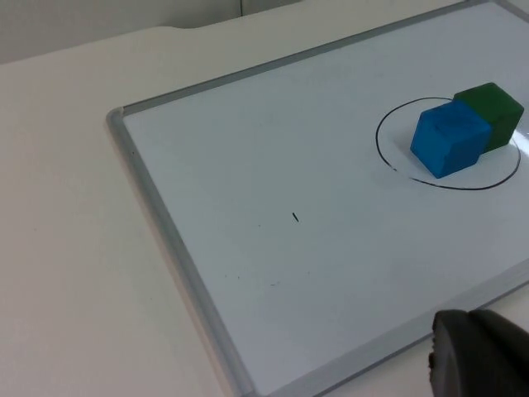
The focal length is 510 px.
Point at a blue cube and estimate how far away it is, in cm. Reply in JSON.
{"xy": [452, 134], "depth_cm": 48.3}
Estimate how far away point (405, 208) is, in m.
0.492
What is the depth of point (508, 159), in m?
0.532
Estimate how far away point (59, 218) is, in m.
0.494
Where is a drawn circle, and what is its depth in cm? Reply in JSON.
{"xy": [497, 165], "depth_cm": 52.5}
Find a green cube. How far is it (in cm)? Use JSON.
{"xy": [489, 101], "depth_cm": 51.3}
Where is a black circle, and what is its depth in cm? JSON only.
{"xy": [425, 182], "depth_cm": 51.3}
